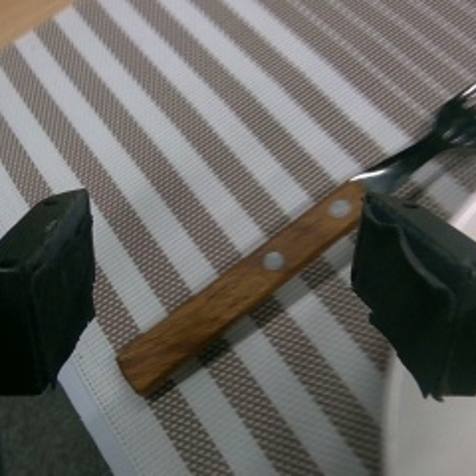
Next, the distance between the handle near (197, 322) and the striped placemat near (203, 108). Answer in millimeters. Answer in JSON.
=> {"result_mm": 93}
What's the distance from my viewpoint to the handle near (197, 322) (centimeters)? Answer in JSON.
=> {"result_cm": 14.6}
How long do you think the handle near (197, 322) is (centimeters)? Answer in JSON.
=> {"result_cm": 10.8}
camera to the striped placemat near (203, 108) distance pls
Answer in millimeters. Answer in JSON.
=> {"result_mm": 185}
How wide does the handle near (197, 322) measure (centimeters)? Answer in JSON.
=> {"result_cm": 1.5}
